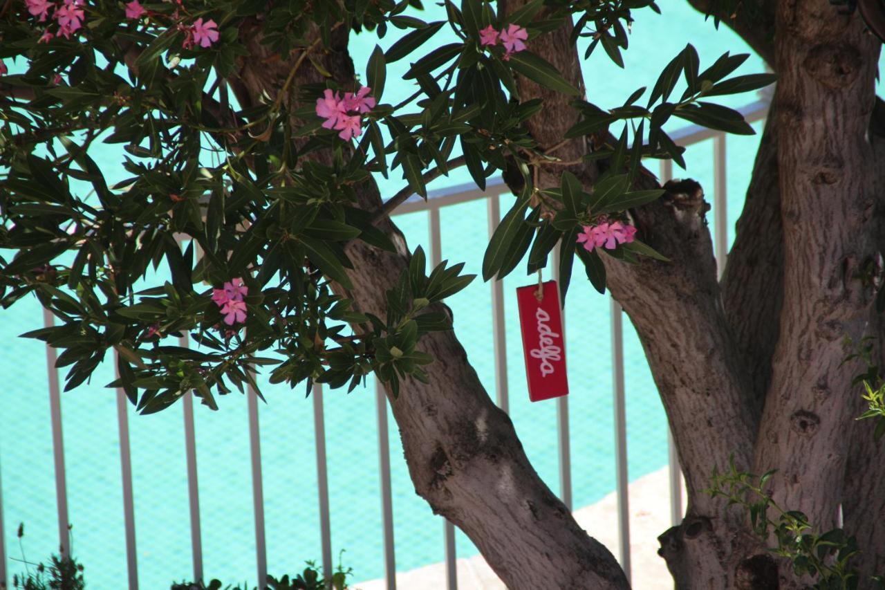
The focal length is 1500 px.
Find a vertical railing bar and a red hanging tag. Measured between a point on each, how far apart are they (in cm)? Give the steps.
Vertical railing bar: pixel (669, 438), depth ≈ 315.0 cm
Red hanging tag: pixel (543, 340), depth ≈ 227.1 cm
Difference in the image plane ≈ 39.8 cm
Depth difference = 315.0 - 227.1 = 87.9 cm
Distance = √(difference in the image plane² + depth difference²) = √(39.8² + 87.9²) = 96.5 cm
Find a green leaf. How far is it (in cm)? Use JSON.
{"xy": [503, 238], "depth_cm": 177.1}
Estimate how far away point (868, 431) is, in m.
2.29
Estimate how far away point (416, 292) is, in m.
1.86
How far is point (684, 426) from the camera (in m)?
2.28
